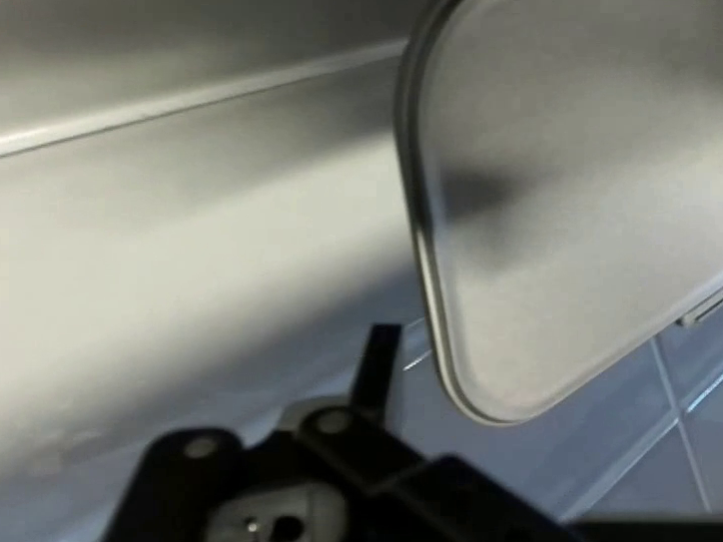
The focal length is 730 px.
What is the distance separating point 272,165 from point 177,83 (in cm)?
3.7

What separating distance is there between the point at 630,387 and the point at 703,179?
0.163m

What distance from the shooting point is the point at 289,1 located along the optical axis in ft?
0.804

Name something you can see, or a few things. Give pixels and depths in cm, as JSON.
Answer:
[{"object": "lid", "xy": [636, 139], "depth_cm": 18.4}]

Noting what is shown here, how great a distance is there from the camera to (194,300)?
226mm

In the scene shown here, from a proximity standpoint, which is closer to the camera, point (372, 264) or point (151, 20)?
point (151, 20)

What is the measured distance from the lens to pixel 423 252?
15.5 cm

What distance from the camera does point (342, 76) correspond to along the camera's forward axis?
25.6cm

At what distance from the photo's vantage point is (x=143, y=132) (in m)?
0.220

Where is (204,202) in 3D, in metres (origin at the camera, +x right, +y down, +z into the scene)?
(-0.046, -0.021, 0.229)

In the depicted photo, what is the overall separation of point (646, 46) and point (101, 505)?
0.189 meters

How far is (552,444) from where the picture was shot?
0.310 m

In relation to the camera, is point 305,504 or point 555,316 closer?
point 305,504

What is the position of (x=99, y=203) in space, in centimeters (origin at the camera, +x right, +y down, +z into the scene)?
(-7.1, -1.9, 21.3)

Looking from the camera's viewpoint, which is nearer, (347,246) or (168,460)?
(168,460)

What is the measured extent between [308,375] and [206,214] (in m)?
0.062

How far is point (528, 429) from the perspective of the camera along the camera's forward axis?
0.303m

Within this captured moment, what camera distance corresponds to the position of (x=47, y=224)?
0.676 ft
